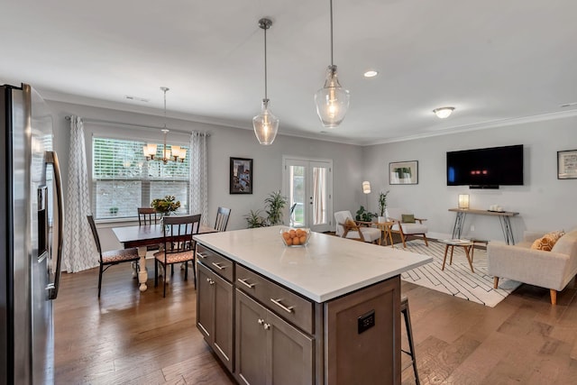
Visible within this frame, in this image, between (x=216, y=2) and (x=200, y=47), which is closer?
(x=216, y=2)

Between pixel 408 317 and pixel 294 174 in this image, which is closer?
pixel 408 317

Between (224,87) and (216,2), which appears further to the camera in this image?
(224,87)

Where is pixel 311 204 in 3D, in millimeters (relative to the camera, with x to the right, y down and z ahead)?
(603, 308, 7328)

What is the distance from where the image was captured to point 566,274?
3057 mm

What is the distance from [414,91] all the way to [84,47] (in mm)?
3927

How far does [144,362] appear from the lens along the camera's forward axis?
2129mm

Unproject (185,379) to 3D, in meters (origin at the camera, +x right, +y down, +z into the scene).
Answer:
(-0.72, 1.30, 1.94)

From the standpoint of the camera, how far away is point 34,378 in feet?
4.12

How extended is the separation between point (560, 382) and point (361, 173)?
6.90m

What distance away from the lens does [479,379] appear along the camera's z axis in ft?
6.29

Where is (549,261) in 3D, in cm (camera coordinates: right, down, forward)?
(282, 74, 302)

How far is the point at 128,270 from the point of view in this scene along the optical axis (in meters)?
4.30

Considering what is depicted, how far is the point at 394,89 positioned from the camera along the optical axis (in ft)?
12.6

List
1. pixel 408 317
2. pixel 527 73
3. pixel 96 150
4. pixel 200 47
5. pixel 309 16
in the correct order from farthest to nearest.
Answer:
pixel 96 150, pixel 527 73, pixel 200 47, pixel 309 16, pixel 408 317

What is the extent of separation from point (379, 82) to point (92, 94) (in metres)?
4.02

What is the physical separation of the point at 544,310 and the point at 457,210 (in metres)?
3.43

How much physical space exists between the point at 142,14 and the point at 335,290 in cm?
247

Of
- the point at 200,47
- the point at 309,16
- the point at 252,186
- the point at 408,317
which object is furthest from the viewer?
the point at 252,186

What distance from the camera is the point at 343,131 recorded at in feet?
22.1

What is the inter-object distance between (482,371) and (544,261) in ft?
6.04

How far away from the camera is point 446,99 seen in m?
4.28

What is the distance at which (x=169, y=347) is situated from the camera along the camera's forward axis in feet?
7.57
